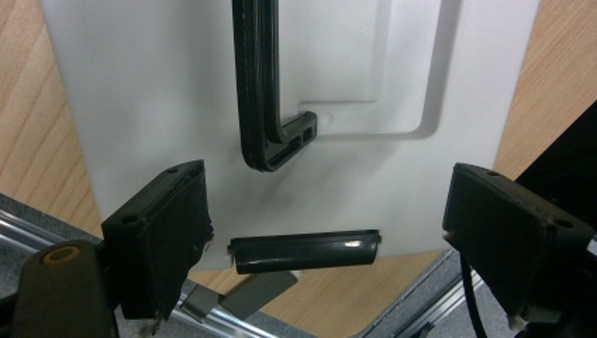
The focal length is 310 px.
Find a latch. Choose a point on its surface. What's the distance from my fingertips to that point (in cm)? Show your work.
Where the fingertips would meet: at (324, 189), depth ≈ 11.4 cm
Latch: at (303, 251), depth ≈ 13.8 cm
Ahead = object depth - fingertip depth = 13.8 - 11.4 = 2.4 cm
Right of the fingertips ≈ -0.7 cm
Down from the fingertips ≈ 3.0 cm
Total distance = √(ahead² + right² + down²) = √(2.4² + (-0.7)² + 3.0²) = 3.9 cm
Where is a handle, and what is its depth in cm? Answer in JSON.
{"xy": [261, 90], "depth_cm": 7.4}
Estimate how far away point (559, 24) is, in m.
0.145
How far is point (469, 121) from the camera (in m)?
0.128
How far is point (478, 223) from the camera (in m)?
0.084
